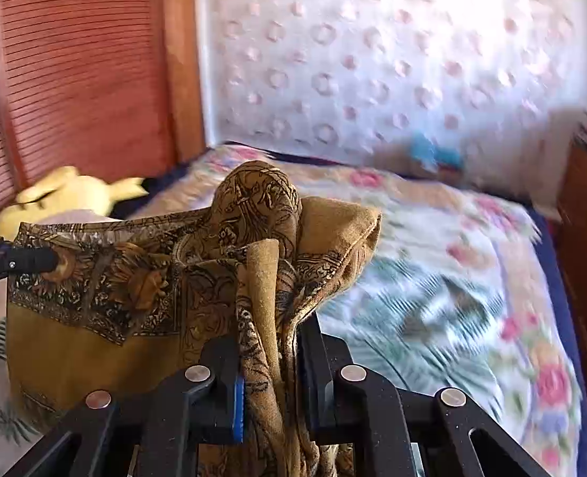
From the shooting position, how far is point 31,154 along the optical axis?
70.7 centimetres

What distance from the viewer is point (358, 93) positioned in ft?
5.850

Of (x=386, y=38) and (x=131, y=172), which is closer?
(x=131, y=172)

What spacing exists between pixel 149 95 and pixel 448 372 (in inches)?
51.66

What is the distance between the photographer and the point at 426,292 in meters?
0.789

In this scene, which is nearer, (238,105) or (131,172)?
(131,172)

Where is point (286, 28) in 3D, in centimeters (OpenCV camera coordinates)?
(-2.8, -127.1, 170.9)

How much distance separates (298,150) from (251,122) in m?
0.382

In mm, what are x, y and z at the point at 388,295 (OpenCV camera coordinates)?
(233, 140, 777)

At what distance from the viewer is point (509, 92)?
1.406m

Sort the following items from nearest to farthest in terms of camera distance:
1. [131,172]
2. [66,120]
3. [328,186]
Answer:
[66,120] → [131,172] → [328,186]

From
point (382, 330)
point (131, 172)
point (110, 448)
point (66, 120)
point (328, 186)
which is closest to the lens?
point (110, 448)

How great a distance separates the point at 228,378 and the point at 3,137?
39.33 inches

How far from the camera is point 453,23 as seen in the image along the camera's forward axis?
53.25 inches

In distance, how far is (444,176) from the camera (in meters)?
1.641

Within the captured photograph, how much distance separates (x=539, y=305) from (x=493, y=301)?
17.5 centimetres

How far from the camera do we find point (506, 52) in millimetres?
1303

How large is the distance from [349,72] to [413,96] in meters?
0.396

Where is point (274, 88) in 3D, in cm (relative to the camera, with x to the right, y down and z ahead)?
(-10.9, -95.5, 194.0)

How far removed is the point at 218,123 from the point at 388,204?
1.528 metres

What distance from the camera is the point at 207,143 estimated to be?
232.5cm

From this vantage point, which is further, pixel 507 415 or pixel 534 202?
pixel 534 202

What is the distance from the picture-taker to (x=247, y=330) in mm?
92
